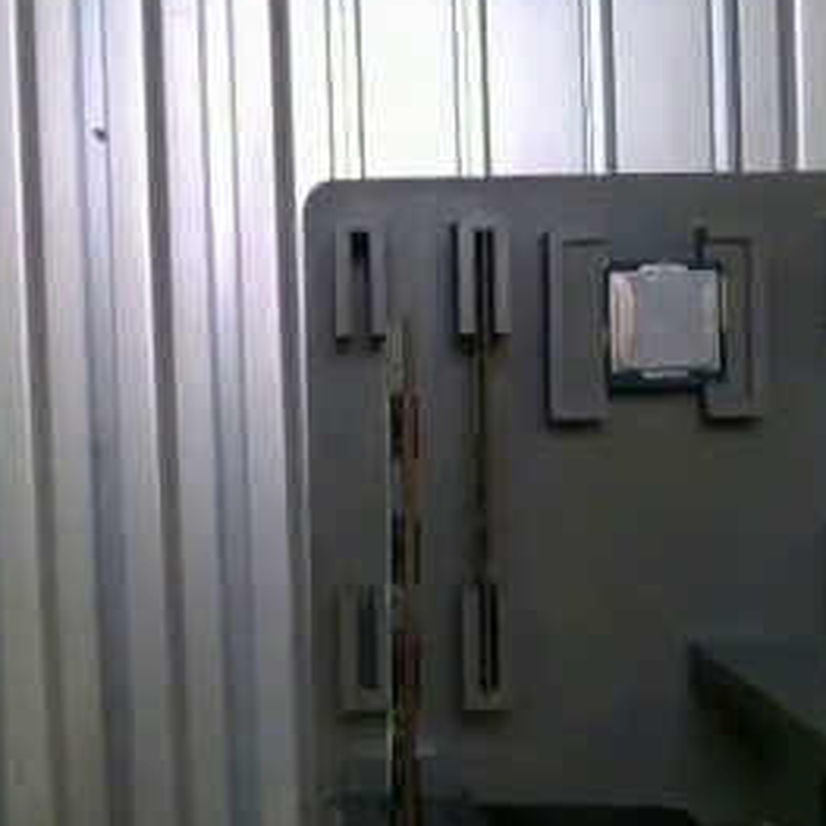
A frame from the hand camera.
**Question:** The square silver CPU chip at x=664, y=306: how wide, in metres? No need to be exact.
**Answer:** It measures about 0.03 m.

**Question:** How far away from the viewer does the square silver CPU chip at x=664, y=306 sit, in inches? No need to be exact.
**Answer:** 14 in.

